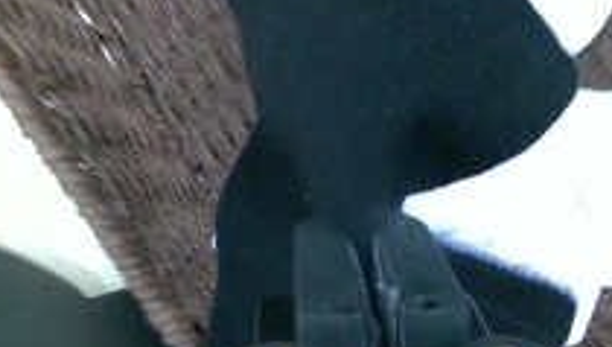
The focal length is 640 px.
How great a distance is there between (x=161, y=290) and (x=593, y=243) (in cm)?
17.7

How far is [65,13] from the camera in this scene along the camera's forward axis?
0.267 meters

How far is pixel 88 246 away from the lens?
312 mm

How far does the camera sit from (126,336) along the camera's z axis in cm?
28.3

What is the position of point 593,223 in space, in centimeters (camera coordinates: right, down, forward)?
(11.7, 2.1, 25.9)

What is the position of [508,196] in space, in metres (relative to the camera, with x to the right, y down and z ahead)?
(0.081, 0.010, 0.256)

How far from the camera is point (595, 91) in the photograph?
0.265m

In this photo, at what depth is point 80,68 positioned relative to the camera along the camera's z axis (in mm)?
241

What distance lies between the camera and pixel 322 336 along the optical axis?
79mm

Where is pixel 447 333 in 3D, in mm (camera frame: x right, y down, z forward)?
(18, 20, 79)

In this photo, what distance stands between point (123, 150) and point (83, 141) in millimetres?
28

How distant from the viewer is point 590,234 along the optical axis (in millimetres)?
259

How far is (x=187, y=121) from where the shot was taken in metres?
0.291

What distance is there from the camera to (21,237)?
315 millimetres
